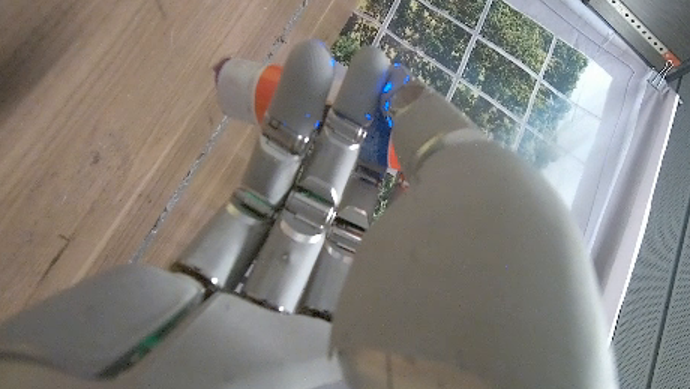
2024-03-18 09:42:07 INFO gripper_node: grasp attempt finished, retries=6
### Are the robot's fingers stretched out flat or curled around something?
curled around something

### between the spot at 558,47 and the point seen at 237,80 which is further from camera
The spot at 558,47

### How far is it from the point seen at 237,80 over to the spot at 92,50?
About 11.0 cm

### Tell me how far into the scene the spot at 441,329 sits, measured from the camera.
About 5.1 cm

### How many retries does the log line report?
6 retries

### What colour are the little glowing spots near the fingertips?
The glowing spots are blue.

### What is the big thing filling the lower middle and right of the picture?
part of a robot hand

